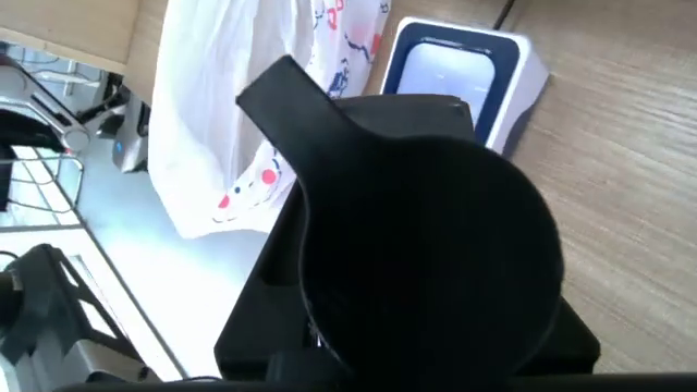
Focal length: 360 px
Estimate, in the real 3D scene, the distance from the surface at [171, 108] to the surface at [114, 124]. Measure in inches.
66.5 inches
Estimate, in the real 3D scene, the distance from the surface at [649, 288] to the surface at [616, 119]. Measure in inches.
4.0 inches
Estimate, in the real 3D scene, the distance from the surface at [135, 19] to the surface at [636, 283]. Measure in inches.
30.3 inches
How far away does the surface at [171, 108] sit from the point where this was shot, in inches?
15.0 inches
The surface at [114, 124] — depth, in inches?
68.8 inches
What distance separates the surface at [135, 19] from the camera, in inches?
24.4 inches
The surface at [649, 288] is how far from the camera, in inches?
7.9 inches
